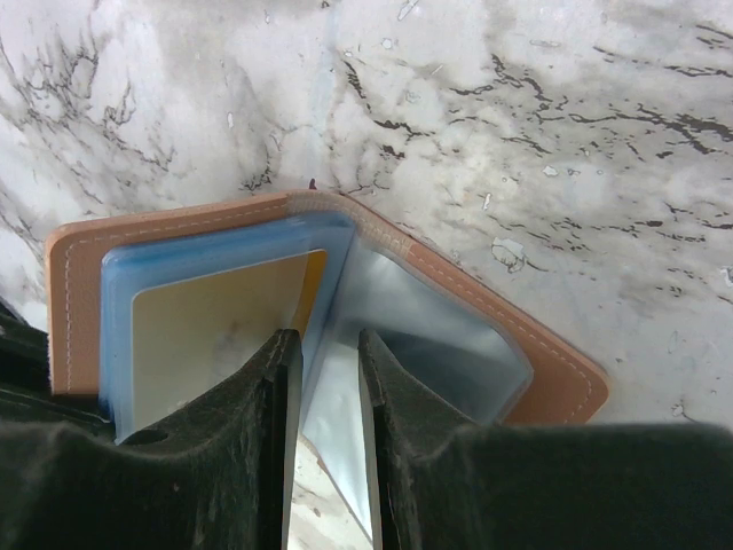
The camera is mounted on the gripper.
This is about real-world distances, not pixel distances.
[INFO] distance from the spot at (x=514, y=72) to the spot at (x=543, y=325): 57 millimetres
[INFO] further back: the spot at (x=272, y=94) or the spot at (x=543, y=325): the spot at (x=272, y=94)
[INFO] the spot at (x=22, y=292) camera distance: 358 millimetres
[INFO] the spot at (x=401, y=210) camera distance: 133 millimetres
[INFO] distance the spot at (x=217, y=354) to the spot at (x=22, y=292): 309 millimetres
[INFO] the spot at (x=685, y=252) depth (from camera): 97 millimetres
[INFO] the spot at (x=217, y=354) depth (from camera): 137 millimetres
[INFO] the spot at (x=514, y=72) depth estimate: 104 millimetres
